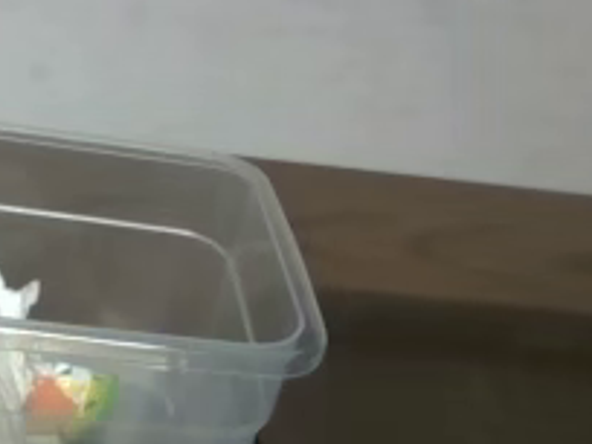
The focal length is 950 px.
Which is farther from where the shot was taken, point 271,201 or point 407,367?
point 407,367

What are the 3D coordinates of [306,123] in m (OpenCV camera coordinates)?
(0.003, -0.064, 0.642)

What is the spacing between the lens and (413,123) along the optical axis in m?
0.661

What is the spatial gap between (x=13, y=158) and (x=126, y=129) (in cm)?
26.5

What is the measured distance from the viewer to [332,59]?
2.055 ft

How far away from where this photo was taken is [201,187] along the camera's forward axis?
36.1 centimetres

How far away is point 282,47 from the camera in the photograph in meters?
0.615

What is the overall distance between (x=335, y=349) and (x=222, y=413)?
18.4 cm

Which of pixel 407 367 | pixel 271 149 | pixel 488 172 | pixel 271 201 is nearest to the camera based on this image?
pixel 271 201

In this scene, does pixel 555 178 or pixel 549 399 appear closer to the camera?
pixel 549 399

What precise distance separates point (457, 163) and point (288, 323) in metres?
0.427

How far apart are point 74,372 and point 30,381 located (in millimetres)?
13

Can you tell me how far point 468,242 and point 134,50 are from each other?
0.234m

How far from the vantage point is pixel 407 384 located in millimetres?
439

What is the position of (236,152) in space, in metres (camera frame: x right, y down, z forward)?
(-0.042, -0.046, 0.639)

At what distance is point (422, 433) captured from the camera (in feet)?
1.340

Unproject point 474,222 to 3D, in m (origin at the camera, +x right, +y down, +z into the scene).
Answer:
(0.107, 0.001, 0.631)

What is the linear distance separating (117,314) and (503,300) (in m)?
0.243

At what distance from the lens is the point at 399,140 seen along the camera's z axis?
664 millimetres

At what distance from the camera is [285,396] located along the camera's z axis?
16.03 inches

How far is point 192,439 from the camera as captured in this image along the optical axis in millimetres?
272

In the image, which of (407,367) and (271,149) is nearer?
(407,367)

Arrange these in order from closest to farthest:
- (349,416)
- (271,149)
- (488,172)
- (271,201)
(271,201) → (349,416) → (271,149) → (488,172)
